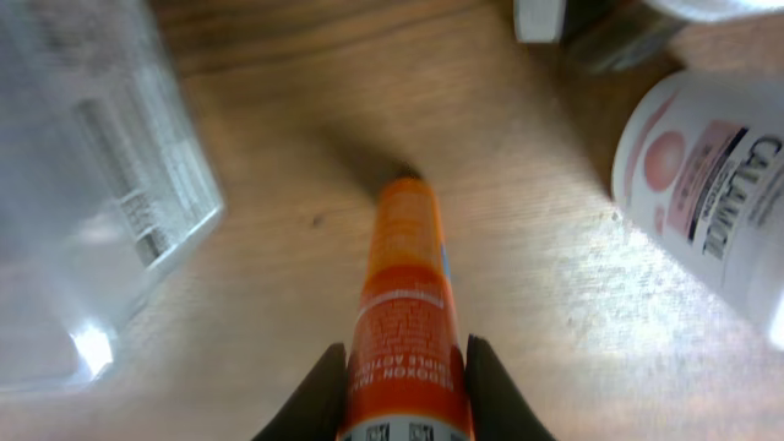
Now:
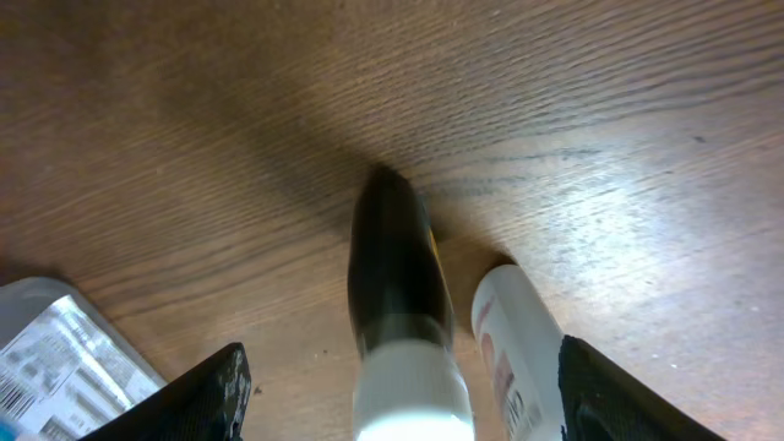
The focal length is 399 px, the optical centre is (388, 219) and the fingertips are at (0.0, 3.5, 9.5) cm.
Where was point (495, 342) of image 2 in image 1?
[688, 129]
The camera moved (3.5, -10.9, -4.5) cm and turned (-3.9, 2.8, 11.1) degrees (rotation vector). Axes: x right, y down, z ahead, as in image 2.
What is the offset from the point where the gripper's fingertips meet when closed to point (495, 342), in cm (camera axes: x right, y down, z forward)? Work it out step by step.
In image 1: (688, 129)
Lens distortion: small
With the camera's turn undone = (688, 129) rotated by (3.9, -2.8, -11.1) degrees = (640, 50)
Shift in y = 50 - 342 = -292 px
Pixels from centre = 50 - 219 = -169 px
Depth = (focal length · move down - pixels from centre · move ahead) / shift = (399 · (-10.9) - (-169) · (-4.5)) / (-292) = (-4349.1 - 760.5) / (-292) = -5109.6 / (-292) = 17.5 cm
Right of the camera = (x - centre x) · depth / focal length = (495 - 388) · 17.5 / 399 = 4.7 cm
Down from the camera = (y - centre y) · depth / focal length = (342 - 219) · 17.5 / 399 = 5.4 cm
From the fingertips = (right, down, depth) - fingertips = (4.7, 5.4, 17.5) - (0.0, 3.5, 9.5) = (4.7, 1.9, 8.0) cm
Between the fingers? no
